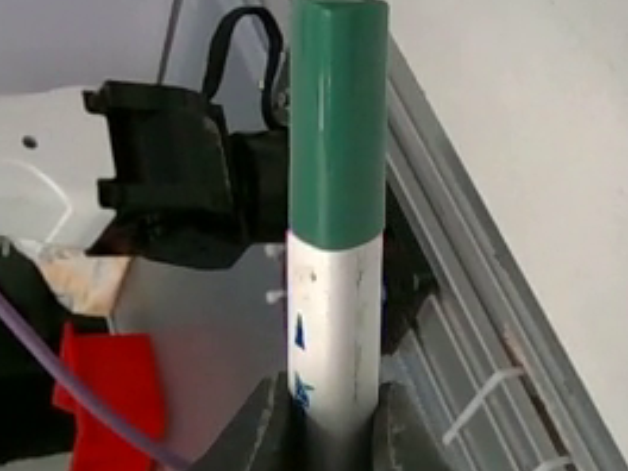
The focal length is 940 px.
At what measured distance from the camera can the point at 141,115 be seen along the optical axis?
459mm

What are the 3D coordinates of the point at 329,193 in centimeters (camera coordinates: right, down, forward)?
(0.2, -0.5, 12.0)

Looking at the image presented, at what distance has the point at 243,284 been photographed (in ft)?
2.269

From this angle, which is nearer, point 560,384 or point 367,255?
point 367,255

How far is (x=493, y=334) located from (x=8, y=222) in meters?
0.227

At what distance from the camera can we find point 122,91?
45.5 centimetres

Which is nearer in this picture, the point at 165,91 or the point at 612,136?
the point at 612,136

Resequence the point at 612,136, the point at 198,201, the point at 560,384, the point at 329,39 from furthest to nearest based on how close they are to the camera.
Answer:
1. the point at 198,201
2. the point at 560,384
3. the point at 612,136
4. the point at 329,39

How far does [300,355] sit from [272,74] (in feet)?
1.497

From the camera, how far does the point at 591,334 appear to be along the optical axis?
1.167 ft

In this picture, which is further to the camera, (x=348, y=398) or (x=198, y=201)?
(x=198, y=201)

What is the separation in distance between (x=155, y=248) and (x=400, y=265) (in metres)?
0.123

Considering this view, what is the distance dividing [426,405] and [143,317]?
0.526 meters

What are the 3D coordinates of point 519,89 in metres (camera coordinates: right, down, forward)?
(0.087, -0.061, 0.391)

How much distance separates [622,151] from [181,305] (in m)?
0.552

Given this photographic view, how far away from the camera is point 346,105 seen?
0.116 m

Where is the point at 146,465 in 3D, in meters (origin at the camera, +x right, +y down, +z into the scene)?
(-0.164, 0.226, 0.914)

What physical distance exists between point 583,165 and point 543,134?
2.8 cm

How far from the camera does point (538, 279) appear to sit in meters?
0.384

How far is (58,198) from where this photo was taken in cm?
42.6

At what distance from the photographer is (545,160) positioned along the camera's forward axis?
0.378m

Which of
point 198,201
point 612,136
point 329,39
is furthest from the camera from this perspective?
point 198,201

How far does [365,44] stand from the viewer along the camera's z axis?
4.49 inches
